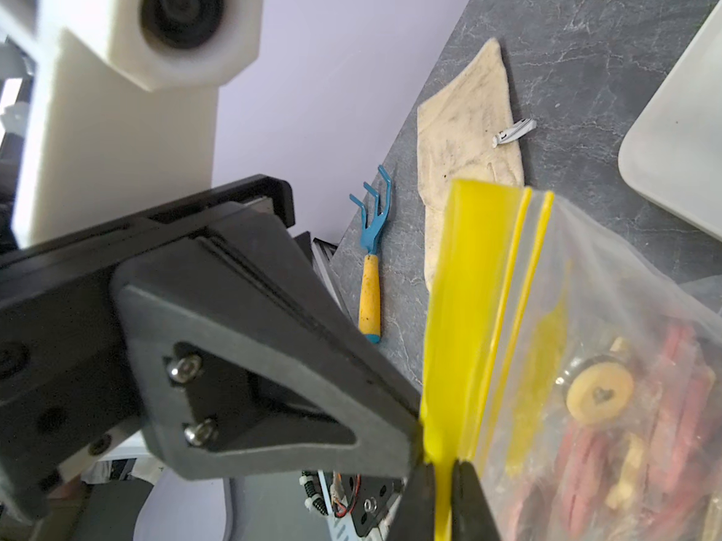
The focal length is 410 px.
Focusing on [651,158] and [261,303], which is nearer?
[261,303]

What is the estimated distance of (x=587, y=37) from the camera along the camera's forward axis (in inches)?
12.91

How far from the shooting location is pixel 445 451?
0.284 ft

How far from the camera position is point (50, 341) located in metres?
0.108

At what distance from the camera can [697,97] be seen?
0.230 metres

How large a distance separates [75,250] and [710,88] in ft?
1.075

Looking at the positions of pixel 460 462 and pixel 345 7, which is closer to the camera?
pixel 460 462

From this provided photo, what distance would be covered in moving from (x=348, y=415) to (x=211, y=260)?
0.171 ft

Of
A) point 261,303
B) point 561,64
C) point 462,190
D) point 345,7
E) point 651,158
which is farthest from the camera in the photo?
point 345,7

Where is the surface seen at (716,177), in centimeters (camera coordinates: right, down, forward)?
(21.3, -5.2, 21.2)

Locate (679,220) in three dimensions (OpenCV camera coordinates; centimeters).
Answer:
(20.2, -3.0, 22.9)

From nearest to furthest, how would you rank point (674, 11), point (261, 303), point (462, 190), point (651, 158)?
point (462, 190)
point (261, 303)
point (651, 158)
point (674, 11)

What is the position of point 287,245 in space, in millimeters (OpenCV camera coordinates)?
(-20, -7, 126)

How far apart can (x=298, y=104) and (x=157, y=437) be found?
511mm

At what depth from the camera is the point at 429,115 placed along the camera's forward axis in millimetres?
495

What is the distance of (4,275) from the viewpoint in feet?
0.358

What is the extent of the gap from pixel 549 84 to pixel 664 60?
0.103 meters

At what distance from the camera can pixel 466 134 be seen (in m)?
0.420

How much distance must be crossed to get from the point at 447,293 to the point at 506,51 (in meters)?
0.425

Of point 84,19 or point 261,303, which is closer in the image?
point 84,19

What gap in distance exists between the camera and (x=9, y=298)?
0.101 m

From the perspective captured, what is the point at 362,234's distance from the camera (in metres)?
0.552

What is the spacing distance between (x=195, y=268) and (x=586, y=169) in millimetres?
294
